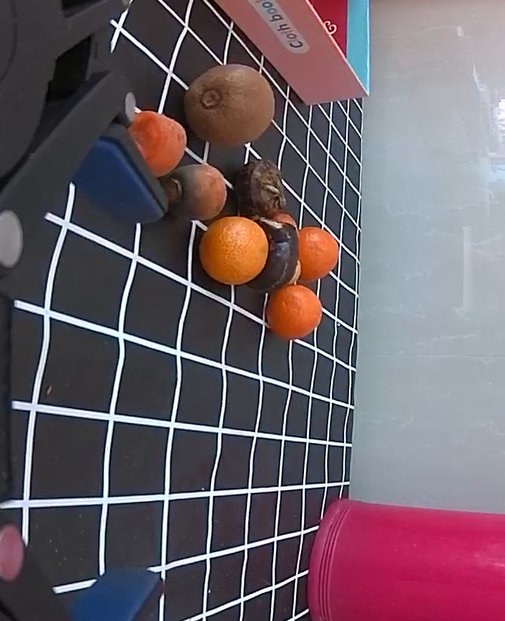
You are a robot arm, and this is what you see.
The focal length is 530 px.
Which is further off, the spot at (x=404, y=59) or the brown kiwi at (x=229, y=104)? the spot at (x=404, y=59)
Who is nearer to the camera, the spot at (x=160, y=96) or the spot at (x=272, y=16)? the spot at (x=160, y=96)
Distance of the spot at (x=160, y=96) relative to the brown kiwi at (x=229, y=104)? 0.040 meters
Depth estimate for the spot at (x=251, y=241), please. 0.300 meters
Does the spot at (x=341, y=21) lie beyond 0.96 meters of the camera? no
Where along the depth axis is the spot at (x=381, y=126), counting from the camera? 0.655 meters
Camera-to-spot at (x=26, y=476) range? 0.194 meters
